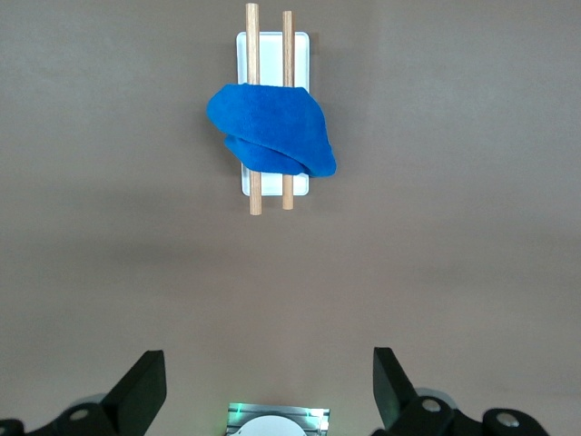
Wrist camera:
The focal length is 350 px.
My camera shows the blue towel near (273, 124); should I move up or down in this frame to point straight at it?
From the wrist cam's viewpoint, getting the tool on the blue towel near (273, 124) means going up.

